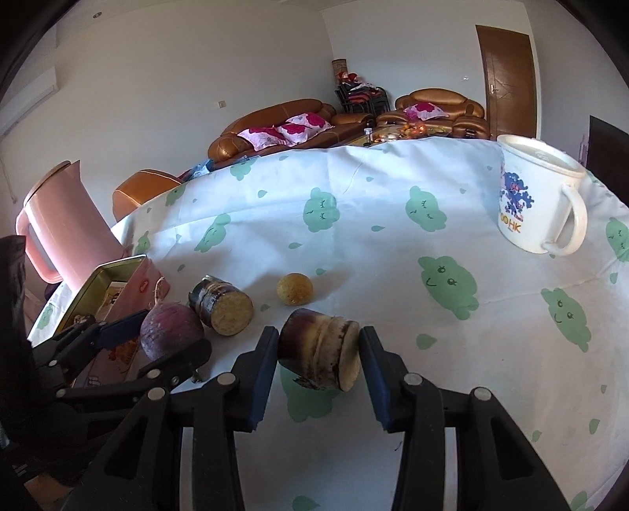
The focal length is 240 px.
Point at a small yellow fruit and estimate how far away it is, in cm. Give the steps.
Pixel: (295, 289)
Edge pixels: (276, 289), (313, 289)
Apparent span = 313 - 276 = 37 px
Physical span ≈ 2.8 cm
Distance from the camera = focal length · physical span / apparent span = 240 · 2.8 / 37 = 18.2 cm
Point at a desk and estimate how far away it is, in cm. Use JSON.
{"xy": [393, 275], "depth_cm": 18.6}
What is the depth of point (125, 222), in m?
0.369
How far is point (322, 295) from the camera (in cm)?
18.7
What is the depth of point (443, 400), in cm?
6.7
